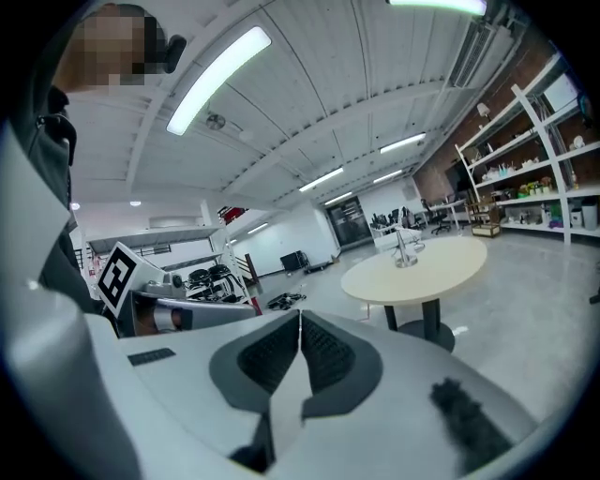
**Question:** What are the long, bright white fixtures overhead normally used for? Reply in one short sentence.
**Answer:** They are used to light the room.

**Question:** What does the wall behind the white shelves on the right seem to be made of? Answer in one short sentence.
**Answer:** It seems to be made of brick.

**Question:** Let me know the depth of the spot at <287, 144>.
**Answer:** 2.21 meters.

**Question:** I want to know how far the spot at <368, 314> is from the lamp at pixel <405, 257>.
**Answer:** 1.14 meters.

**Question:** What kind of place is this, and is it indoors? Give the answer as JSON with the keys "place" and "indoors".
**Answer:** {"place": "large workshop or lab-like room", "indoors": true}

